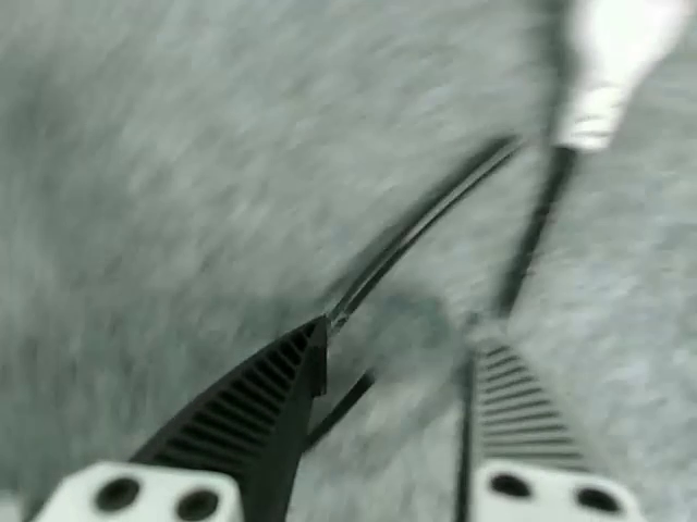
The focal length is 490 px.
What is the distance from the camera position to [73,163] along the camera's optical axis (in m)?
0.14

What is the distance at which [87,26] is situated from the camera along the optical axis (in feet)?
0.45

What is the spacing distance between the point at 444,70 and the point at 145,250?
0.10 meters

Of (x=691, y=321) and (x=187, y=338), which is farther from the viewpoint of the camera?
(x=187, y=338)

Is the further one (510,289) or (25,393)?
(25,393)

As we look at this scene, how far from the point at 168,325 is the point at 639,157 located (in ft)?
0.43

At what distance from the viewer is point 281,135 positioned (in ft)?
0.43

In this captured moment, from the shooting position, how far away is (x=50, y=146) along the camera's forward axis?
5.68 inches

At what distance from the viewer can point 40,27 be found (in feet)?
0.46

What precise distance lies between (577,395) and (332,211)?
7.9 cm

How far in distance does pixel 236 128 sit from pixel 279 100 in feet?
0.05

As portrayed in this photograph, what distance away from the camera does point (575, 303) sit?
12.4 cm

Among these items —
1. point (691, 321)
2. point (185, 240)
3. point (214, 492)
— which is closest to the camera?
point (214, 492)

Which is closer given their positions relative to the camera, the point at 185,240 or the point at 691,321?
the point at 691,321

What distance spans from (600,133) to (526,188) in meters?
0.02

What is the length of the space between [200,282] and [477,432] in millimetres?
88

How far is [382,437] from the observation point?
136 millimetres

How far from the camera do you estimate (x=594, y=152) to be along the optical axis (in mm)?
119

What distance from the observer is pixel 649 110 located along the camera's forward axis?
116mm

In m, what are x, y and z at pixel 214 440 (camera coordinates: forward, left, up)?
(0.088, 0.023, -0.032)

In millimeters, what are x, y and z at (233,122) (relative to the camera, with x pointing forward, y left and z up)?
(134, 31, 38)

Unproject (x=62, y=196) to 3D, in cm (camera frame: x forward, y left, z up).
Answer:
(14.5, 8.3, 2.0)

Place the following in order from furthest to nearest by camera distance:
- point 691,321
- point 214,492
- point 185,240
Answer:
point 185,240 > point 691,321 > point 214,492
